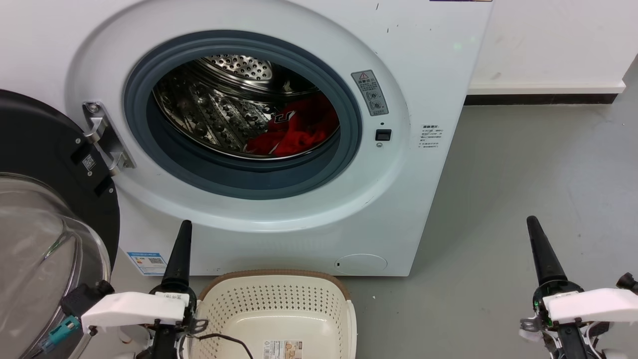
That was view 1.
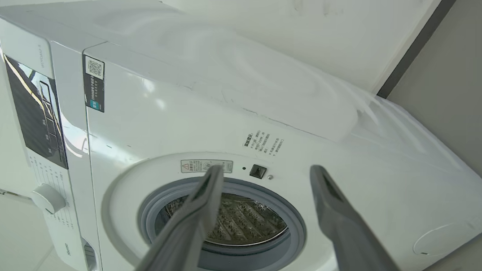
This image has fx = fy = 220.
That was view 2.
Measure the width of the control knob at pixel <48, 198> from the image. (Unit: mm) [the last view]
about 55 millimeters
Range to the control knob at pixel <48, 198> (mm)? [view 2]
about 377 millimeters
